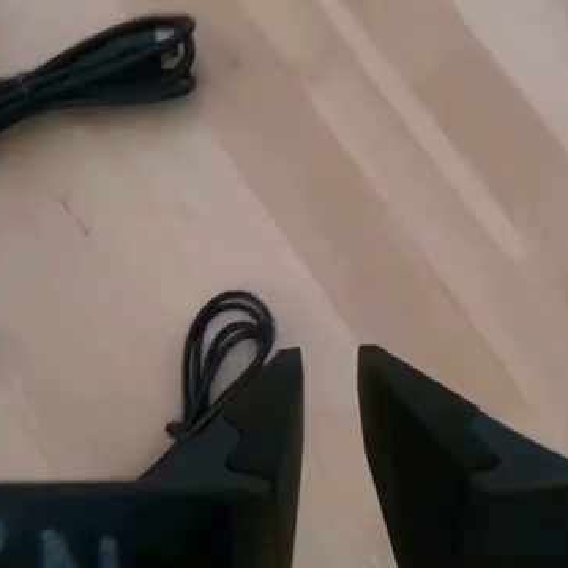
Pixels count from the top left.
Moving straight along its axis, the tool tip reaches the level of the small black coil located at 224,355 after 10.3 centimetres.
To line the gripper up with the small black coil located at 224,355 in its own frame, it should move 3.7 centimetres to the left and 5.1 centimetres down.
